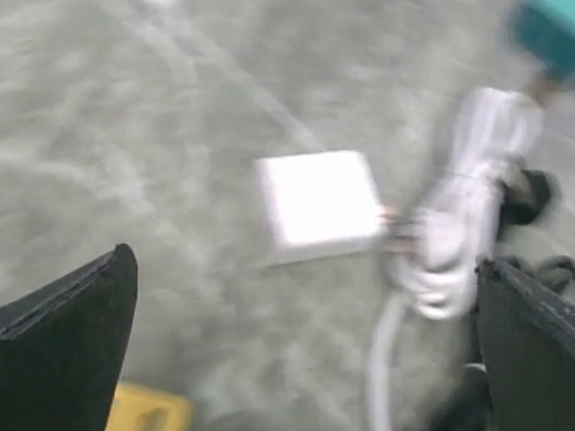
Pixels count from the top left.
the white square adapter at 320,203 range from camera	34.2 centimeters.
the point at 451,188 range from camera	37.7 centimeters.
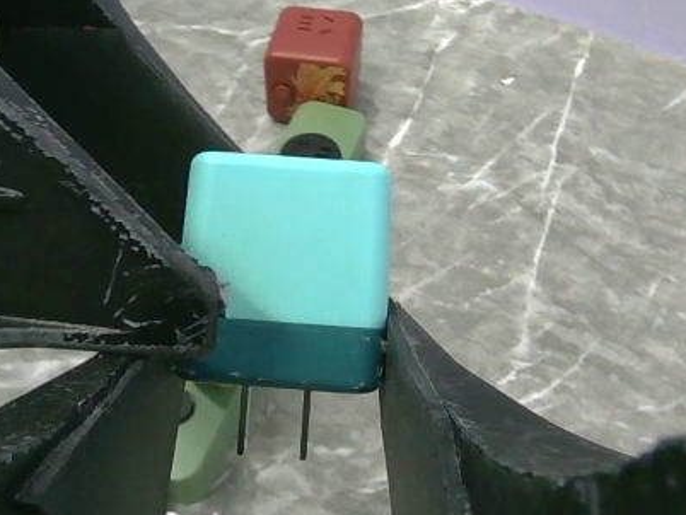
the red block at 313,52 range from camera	41.2 centimeters.
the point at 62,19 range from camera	15.0 centimeters.
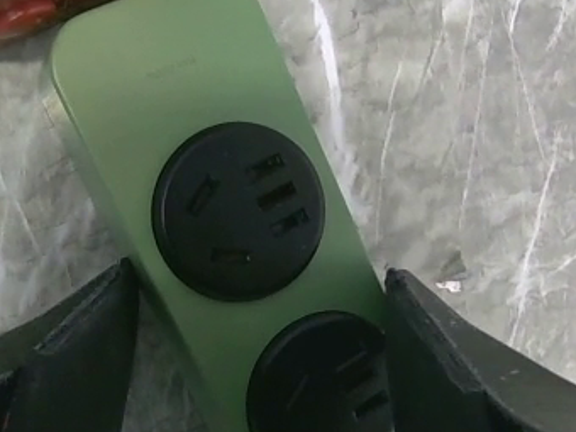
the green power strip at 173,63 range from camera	12.6 centimeters.
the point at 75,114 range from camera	12.1 centimeters.
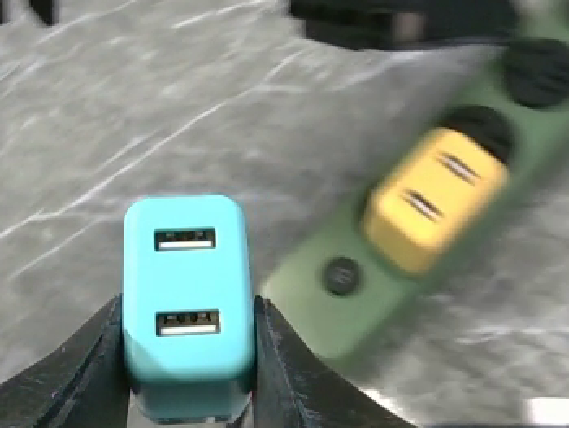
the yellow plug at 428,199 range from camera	23.4 centimeters.
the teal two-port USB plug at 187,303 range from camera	12.3 centimeters.
